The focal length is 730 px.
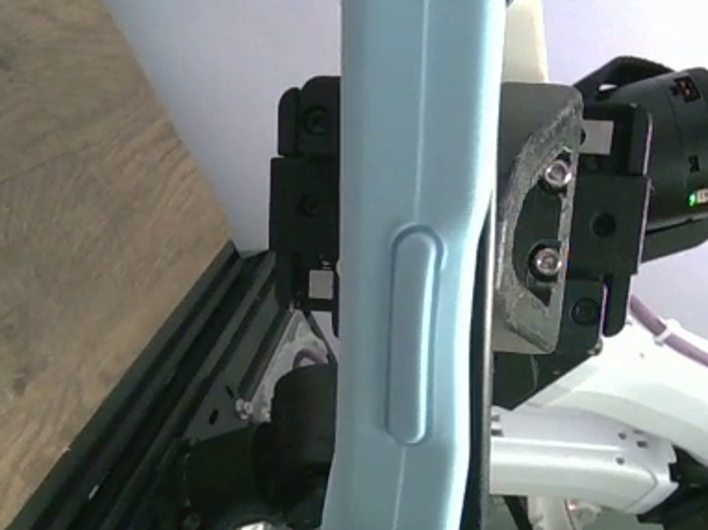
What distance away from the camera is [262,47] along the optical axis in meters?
0.67

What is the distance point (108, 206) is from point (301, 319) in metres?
0.27

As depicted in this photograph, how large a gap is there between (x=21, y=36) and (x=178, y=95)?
0.659 feet

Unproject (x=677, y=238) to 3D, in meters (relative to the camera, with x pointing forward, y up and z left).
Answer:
(0.285, 0.011, -0.129)

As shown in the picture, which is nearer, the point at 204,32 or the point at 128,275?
the point at 128,275

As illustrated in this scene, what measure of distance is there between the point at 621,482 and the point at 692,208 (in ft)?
0.75

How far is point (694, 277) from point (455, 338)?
2.330 ft

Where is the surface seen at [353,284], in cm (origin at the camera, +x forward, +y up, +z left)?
(6.9, -0.2, 0.0)

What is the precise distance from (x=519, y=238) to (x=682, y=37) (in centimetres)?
52.5

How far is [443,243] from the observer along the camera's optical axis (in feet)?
0.22

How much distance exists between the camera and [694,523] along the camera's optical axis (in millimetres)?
433

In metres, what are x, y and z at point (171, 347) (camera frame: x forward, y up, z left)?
(0.533, -0.061, 0.132)

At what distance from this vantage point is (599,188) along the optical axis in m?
0.20

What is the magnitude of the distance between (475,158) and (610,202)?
14.8 cm

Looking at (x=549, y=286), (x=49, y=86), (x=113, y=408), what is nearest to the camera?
(x=549, y=286)

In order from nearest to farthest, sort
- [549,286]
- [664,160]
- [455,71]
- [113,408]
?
1. [455,71]
2. [549,286]
3. [664,160]
4. [113,408]

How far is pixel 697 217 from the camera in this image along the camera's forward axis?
0.27 meters

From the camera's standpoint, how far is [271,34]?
0.66 meters

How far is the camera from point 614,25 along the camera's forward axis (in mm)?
614

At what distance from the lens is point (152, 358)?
50.9 centimetres

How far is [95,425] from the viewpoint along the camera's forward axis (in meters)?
0.43

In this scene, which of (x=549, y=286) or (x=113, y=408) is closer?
(x=549, y=286)
